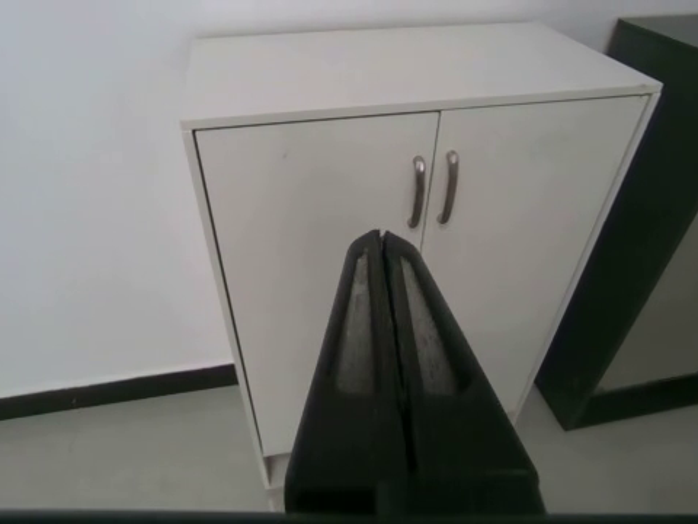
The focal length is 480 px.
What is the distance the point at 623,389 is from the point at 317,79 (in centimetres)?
104.8

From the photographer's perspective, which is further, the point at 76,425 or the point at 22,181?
the point at 76,425

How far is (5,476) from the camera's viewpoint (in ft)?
3.469

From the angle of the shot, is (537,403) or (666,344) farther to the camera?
(537,403)

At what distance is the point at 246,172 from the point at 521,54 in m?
0.436

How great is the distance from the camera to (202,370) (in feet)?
3.937

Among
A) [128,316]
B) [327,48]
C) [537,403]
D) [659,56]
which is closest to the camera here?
[327,48]

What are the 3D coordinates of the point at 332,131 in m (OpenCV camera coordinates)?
(-0.019, -0.148, 0.542)

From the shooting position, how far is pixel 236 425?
1.174m

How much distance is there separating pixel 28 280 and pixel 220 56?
24.49 inches

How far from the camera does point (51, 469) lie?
3.524 feet

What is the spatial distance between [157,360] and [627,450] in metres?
1.206

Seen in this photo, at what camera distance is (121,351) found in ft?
3.632

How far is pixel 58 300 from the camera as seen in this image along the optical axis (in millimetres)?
972

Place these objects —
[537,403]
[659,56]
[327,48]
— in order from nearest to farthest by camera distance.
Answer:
[327,48] → [659,56] → [537,403]

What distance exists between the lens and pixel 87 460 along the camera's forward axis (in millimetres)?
1094

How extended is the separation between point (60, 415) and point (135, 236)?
595mm

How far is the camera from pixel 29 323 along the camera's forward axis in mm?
996

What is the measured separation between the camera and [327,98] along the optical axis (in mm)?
542

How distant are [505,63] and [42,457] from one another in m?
1.269

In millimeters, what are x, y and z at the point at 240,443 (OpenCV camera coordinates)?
(-265, 443, 1146)

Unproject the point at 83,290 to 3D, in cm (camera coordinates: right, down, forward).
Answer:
(-55.0, 5.9, 96.9)
